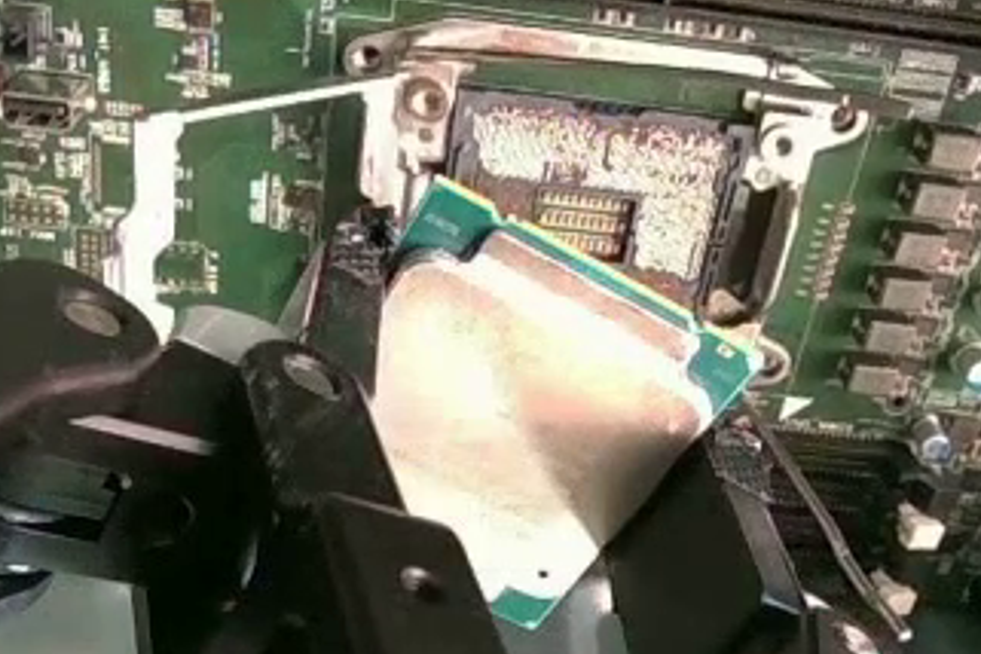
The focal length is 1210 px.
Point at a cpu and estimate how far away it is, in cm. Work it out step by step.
Position in the image: (542, 392)
Opposite edges: (395, 273), (646, 497)
Apparent span = sqrt((646 - 395)^2 + (497 - 273)^2) = 336 px
Actual span ≈ 4.2 cm
Depth = focal length * actual span / apparent span = 1210 * 4.2 / 336 = 15.1 cm
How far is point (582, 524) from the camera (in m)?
0.152
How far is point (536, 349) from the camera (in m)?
0.141
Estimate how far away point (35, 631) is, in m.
0.263
